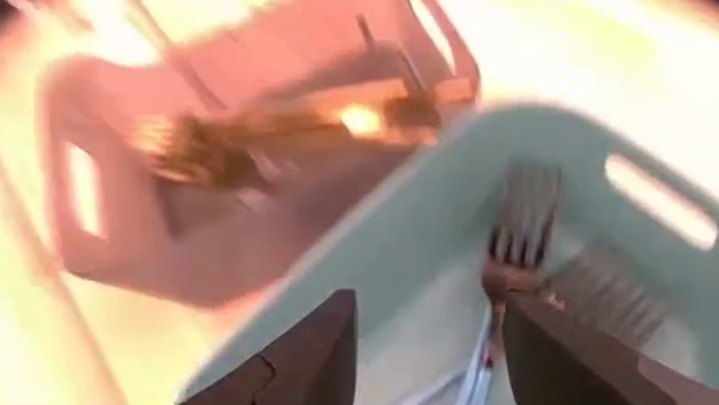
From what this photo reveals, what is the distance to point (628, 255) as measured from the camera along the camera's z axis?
0.738 ft

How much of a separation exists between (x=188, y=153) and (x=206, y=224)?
43 mm

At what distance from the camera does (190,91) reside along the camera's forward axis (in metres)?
0.36

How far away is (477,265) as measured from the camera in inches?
10.05

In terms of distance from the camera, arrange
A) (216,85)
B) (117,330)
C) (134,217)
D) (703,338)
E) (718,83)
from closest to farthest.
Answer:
(703,338), (718,83), (117,330), (134,217), (216,85)

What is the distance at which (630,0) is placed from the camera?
304 mm

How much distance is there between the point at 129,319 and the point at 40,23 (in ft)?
0.96

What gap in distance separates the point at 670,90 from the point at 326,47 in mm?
204

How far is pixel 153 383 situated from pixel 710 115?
330mm

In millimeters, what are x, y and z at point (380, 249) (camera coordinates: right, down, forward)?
(10, 21, 227)

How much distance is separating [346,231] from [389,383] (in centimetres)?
8.5

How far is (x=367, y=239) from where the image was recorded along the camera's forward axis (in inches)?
8.56

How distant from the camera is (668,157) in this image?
0.26 metres

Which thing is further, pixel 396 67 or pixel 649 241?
pixel 396 67

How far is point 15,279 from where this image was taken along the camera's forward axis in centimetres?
33.9

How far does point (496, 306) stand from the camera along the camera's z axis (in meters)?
0.24

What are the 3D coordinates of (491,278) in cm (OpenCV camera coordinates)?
(6.2, 3.6, 23.8)

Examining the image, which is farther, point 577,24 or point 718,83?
point 577,24

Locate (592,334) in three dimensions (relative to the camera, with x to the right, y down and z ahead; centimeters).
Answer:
(3.8, 2.1, 8.1)

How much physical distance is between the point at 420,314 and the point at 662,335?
0.355 feet

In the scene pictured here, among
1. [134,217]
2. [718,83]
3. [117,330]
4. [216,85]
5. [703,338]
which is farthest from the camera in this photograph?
[216,85]

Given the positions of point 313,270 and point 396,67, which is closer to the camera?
point 313,270

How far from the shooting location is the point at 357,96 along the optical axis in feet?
0.77
